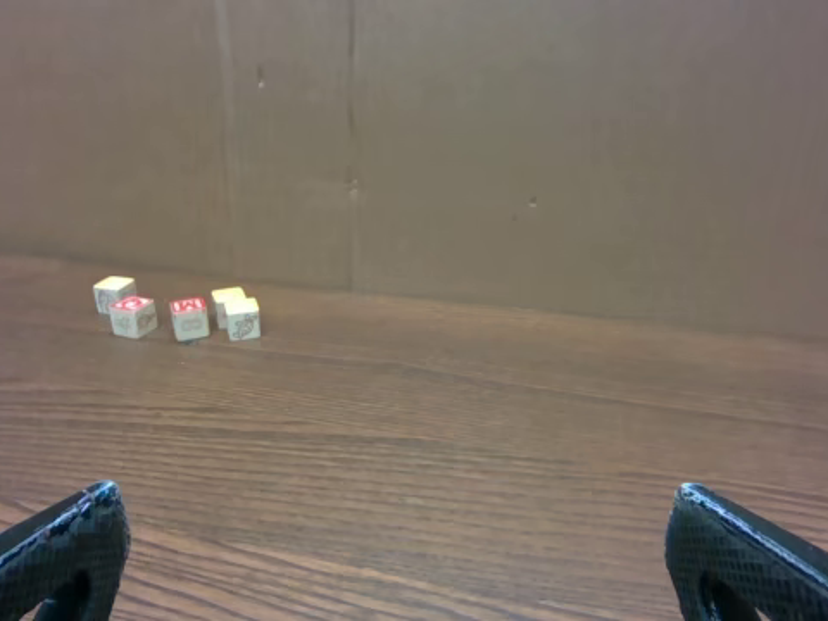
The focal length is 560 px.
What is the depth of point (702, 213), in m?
0.548
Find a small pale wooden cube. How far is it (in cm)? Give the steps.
Location: (135, 309)
Opposite edges: (111, 317), (156, 317)
Size in pixels = 156 - 111 = 45 px
Physical size ≈ 4.1 cm
Depth = focal length × physical size / size in pixels = 560 × 4.1 / 45 = 51.0 cm
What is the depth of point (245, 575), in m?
0.301
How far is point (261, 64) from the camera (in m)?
0.573
